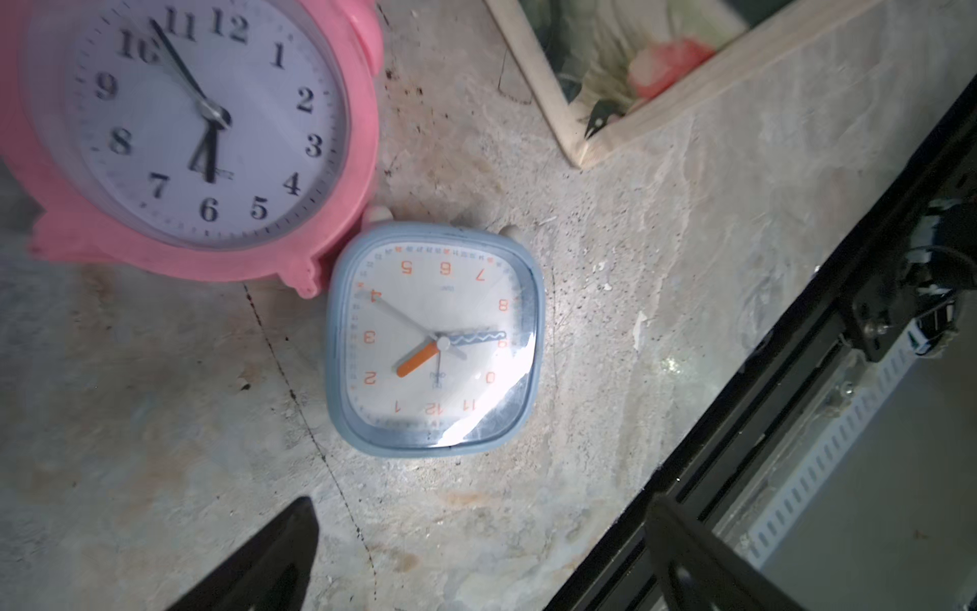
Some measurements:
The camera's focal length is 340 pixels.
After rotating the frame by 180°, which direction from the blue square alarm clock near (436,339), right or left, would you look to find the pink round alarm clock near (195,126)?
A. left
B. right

B

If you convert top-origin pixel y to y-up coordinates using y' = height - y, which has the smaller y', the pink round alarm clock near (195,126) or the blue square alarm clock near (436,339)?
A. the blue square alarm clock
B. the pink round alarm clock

A

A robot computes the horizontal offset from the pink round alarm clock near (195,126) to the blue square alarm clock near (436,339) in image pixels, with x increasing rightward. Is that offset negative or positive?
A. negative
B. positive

B

